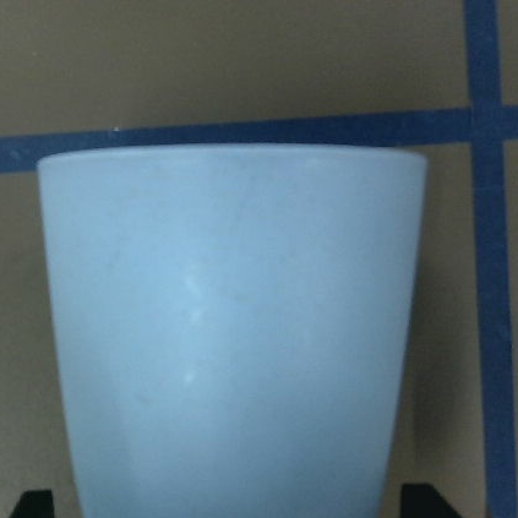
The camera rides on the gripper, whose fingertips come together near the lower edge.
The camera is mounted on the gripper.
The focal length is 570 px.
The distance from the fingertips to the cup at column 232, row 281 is 8.9 centimeters.
